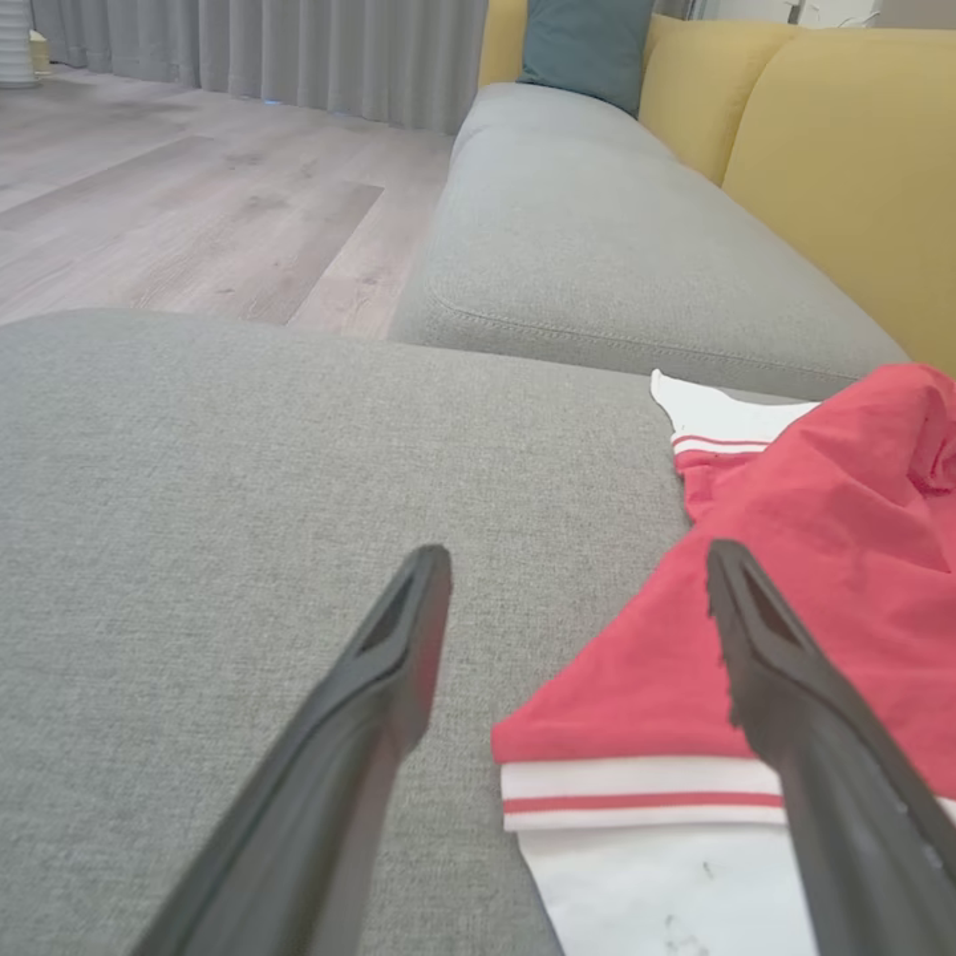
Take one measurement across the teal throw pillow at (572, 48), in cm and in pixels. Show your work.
True size ≈ 43.4 cm
Edges: (523, 42), (641, 58)
Size in pixels = sqrt((641 - 523)^2 + (58 - 42)^2) = 119 px
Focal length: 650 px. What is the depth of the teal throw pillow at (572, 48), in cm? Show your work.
Distance = focal length * true size / size in pixels = 650 * 43.4 / 119 = 237.1 cm
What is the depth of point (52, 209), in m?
1.45
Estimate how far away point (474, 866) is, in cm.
16.7
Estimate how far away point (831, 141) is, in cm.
102.2
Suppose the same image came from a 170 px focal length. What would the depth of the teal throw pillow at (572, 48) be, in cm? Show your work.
Distance = focal length * true size / size in pixels = 170 * 43.4 / 119 = 62.0 cm
